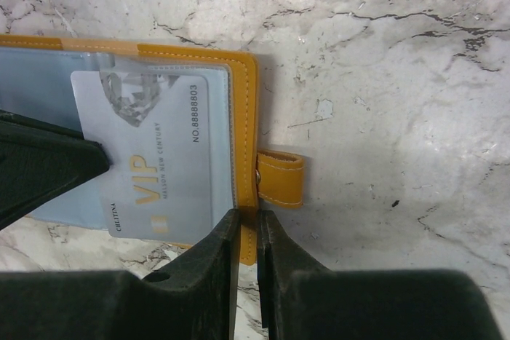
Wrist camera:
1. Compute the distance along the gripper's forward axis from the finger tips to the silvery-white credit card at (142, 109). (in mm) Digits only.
26
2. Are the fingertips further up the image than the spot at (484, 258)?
yes
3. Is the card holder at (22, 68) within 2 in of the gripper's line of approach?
no
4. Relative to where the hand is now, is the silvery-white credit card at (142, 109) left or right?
left
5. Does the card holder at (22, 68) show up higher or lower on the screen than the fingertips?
higher
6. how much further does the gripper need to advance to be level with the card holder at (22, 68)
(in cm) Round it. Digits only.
5
